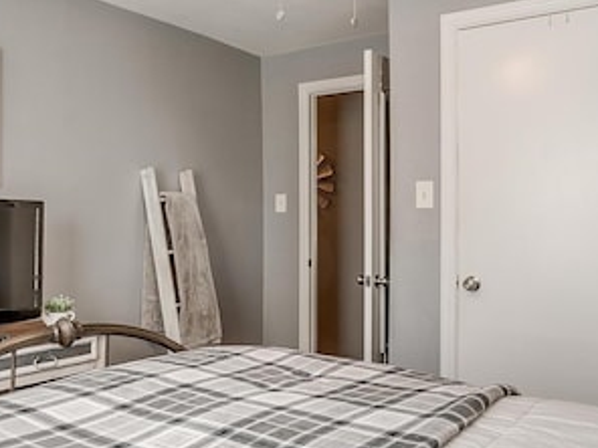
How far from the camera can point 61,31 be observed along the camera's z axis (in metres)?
3.13

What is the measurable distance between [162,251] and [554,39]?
6.93ft

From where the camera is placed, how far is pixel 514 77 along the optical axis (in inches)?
123

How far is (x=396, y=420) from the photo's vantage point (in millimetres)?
1456

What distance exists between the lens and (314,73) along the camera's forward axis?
4.51 m

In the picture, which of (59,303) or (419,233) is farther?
(419,233)

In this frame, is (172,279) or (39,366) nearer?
(39,366)

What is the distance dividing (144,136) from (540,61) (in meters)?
1.98

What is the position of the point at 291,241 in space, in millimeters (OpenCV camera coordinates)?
(-67, 119, 4595)

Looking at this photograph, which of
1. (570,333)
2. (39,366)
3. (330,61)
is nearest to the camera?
(39,366)

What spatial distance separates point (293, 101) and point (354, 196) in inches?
37.8

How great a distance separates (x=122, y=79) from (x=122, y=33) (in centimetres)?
25

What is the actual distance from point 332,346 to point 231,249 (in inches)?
52.5

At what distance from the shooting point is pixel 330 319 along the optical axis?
17.1ft

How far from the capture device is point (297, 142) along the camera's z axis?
4579 millimetres

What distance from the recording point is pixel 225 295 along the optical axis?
14.3ft

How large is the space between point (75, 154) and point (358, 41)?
2.02m

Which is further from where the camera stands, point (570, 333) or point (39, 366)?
point (570, 333)

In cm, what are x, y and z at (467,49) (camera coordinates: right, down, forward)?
(74, -80, 322)

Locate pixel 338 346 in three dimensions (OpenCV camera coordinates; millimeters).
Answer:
(279, 946, 5220)

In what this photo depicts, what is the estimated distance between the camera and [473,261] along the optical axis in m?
3.20

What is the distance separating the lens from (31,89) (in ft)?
9.73

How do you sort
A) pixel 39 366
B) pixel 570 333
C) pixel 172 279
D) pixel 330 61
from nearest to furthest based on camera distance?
1. pixel 39 366
2. pixel 570 333
3. pixel 172 279
4. pixel 330 61
